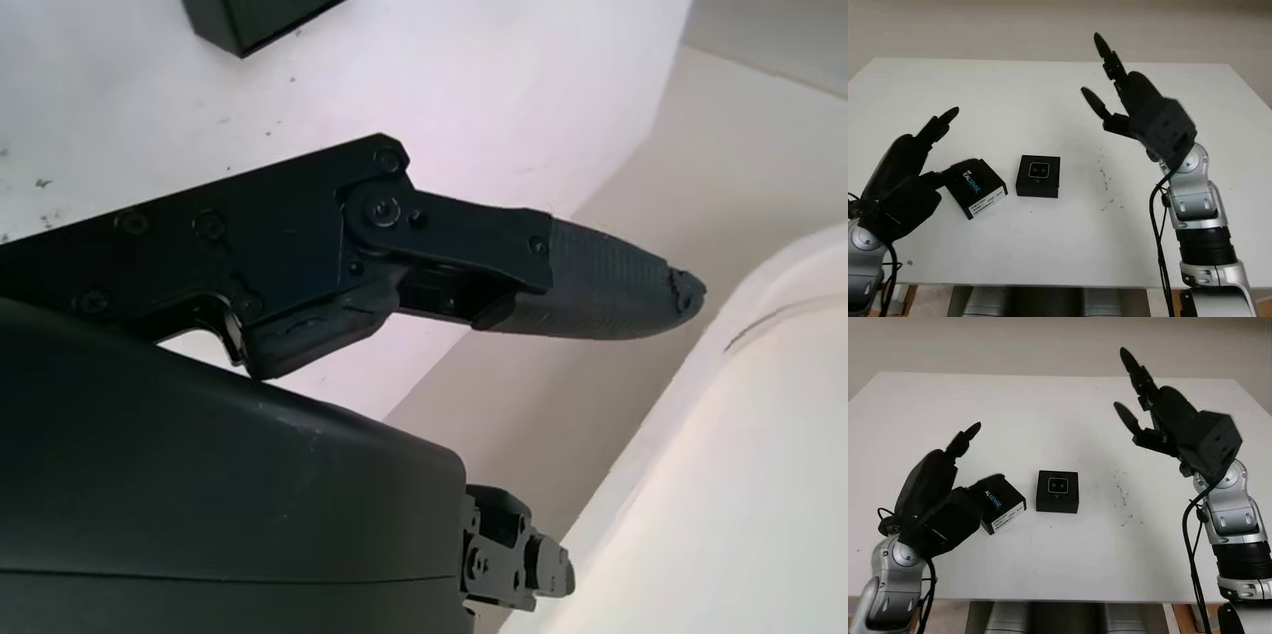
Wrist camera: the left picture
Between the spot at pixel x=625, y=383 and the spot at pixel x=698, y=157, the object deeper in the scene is the spot at pixel x=698, y=157.
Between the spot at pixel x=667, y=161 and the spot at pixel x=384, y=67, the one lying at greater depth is the spot at pixel x=667, y=161.
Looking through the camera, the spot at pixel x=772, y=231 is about 41.9 inches away.
